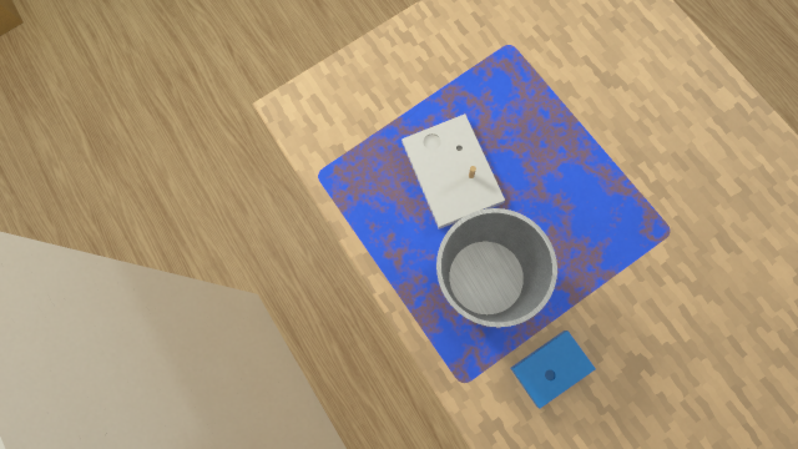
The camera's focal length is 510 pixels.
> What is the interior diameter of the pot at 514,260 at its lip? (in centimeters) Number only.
11.0
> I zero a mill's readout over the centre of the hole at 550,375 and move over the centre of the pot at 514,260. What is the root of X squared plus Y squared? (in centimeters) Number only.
12.8
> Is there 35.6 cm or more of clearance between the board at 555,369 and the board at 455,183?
No.
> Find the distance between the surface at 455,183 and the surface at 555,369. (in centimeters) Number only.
24.3
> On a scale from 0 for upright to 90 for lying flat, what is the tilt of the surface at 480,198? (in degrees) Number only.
90
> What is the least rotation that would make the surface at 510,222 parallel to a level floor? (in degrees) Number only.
85
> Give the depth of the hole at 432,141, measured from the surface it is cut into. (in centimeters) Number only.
0.3
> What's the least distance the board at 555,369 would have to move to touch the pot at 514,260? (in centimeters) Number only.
4.9
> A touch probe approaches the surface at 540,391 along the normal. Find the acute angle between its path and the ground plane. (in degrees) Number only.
90
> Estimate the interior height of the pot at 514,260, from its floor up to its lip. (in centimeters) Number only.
9.8
